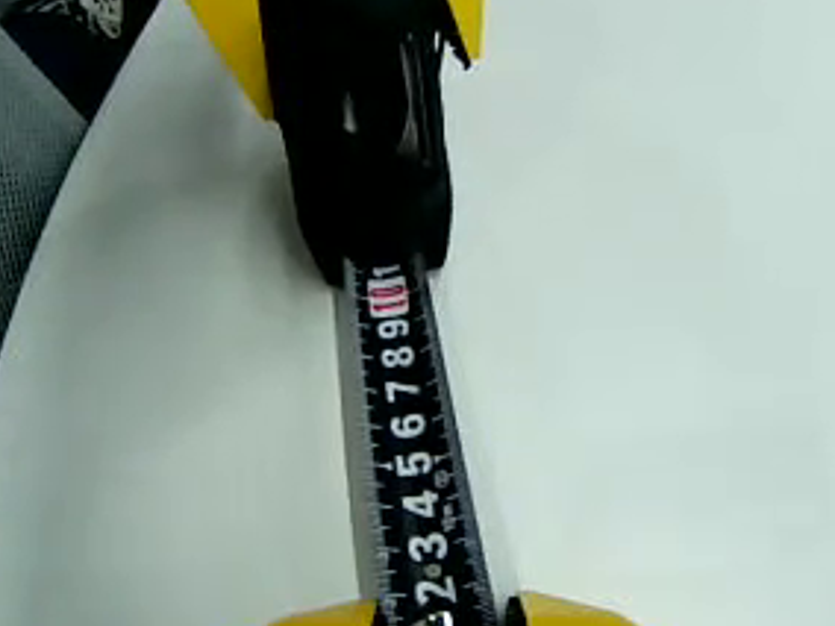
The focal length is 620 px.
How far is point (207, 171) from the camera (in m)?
0.23
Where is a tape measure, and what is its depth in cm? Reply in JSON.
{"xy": [439, 603], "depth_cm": 11.5}
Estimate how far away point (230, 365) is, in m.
0.17
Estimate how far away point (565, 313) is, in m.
0.18
